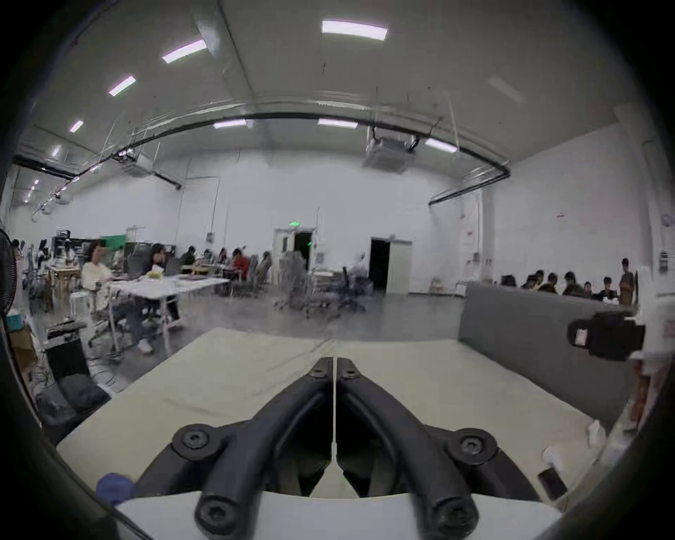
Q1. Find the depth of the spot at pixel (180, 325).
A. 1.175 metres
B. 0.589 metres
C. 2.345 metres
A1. C

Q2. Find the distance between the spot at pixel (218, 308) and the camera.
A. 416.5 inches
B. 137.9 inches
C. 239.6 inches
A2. B

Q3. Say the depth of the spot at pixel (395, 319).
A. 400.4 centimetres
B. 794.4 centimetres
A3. A

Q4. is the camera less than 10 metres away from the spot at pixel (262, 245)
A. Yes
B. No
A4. A

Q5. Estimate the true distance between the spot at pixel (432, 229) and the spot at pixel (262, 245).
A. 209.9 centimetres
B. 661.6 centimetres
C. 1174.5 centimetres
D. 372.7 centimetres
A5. B

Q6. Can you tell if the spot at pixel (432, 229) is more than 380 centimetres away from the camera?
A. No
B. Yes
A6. B

